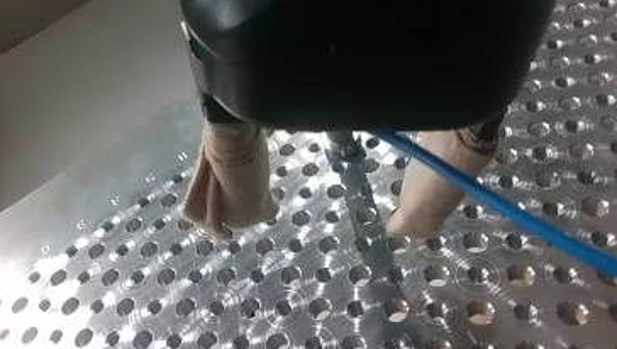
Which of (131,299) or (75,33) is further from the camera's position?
(75,33)

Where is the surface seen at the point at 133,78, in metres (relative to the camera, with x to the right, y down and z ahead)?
(-0.565, -0.308, 1.667)

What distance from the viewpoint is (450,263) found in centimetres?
18.9

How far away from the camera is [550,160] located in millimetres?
208

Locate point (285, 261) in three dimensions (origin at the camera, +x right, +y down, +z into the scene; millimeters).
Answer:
(-9, 36, 210)

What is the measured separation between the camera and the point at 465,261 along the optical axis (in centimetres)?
18.8

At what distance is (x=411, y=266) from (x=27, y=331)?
16.6 centimetres

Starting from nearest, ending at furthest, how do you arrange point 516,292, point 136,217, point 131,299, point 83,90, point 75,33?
point 516,292 → point 131,299 → point 136,217 → point 83,90 → point 75,33

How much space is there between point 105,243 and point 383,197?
0.436ft

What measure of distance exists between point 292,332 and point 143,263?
0.082 m

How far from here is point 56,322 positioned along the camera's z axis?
221 millimetres

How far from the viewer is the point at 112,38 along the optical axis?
1908mm

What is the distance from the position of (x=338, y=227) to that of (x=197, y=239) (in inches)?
2.56

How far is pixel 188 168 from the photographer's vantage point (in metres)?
0.265

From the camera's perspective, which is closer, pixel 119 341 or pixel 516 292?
pixel 516 292

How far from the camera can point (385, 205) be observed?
215 mm

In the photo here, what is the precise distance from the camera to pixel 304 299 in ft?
0.644

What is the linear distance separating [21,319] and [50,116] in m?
1.617

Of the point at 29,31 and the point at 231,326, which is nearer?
the point at 231,326

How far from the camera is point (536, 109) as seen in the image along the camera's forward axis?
0.758 feet

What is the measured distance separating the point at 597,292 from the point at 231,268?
0.135 metres

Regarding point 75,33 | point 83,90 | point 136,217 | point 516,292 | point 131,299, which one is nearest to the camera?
point 516,292

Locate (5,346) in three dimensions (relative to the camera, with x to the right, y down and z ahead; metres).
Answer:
(-0.129, 0.074, 0.220)
